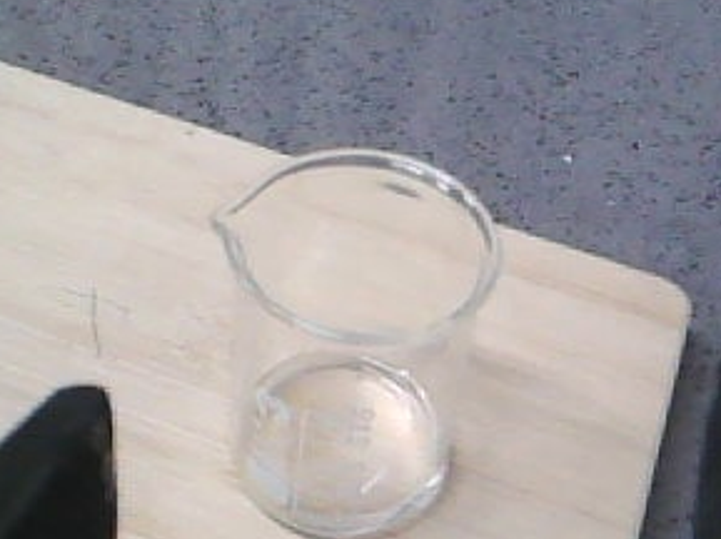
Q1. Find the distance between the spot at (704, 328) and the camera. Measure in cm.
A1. 32.2 cm

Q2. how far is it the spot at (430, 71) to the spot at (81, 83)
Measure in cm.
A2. 11.0 cm

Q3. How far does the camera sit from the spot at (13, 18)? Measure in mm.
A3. 393 mm

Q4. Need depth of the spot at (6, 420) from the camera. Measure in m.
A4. 0.262 m

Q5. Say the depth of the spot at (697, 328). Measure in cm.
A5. 32.1 cm

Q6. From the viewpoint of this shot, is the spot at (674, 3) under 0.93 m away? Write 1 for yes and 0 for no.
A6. 1

